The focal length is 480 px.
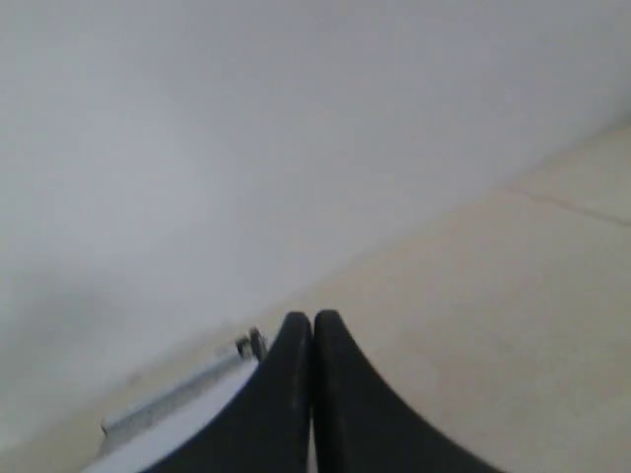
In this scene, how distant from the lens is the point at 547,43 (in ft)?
2.25

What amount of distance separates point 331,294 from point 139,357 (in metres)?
0.29

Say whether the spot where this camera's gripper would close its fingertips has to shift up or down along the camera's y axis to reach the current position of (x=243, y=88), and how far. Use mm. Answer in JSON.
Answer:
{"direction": "up", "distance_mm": 194}

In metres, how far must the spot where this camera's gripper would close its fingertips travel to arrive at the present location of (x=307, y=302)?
0.57

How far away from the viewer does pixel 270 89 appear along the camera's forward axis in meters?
0.63

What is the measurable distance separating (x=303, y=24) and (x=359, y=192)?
23.5cm

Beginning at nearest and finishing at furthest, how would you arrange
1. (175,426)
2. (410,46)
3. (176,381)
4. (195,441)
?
(195,441) < (175,426) < (176,381) < (410,46)

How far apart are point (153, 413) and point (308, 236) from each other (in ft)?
0.97

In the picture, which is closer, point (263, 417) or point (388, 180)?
point (263, 417)

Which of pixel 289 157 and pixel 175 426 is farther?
pixel 289 157

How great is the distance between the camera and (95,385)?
69.3 centimetres

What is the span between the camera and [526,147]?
2.371ft

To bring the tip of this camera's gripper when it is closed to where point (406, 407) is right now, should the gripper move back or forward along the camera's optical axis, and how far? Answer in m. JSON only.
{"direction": "back", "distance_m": 0.043}

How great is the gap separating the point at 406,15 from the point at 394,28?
0.02 metres

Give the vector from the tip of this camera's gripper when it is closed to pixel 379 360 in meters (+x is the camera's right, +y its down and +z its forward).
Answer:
(0.065, 0.112, 0.365)

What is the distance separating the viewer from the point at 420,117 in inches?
26.64

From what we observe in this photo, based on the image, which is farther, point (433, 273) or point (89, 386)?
point (89, 386)

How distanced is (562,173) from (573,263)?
0.23 meters

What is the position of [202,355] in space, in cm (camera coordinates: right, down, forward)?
(-15.6, 19.5, 68.1)

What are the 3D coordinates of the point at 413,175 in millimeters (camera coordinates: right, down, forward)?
(143, -57, 699)

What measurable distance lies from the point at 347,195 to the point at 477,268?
21.1 centimetres

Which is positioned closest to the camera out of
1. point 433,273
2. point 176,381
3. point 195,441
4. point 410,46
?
point 195,441

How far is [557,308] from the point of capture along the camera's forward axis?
1.434 feet

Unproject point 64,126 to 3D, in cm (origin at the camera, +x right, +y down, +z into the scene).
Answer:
(-29.9, -10.7, 58.8)

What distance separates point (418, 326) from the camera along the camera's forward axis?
1.658 feet

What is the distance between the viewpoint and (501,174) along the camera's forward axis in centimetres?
72.7

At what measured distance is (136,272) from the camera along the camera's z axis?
0.66 metres
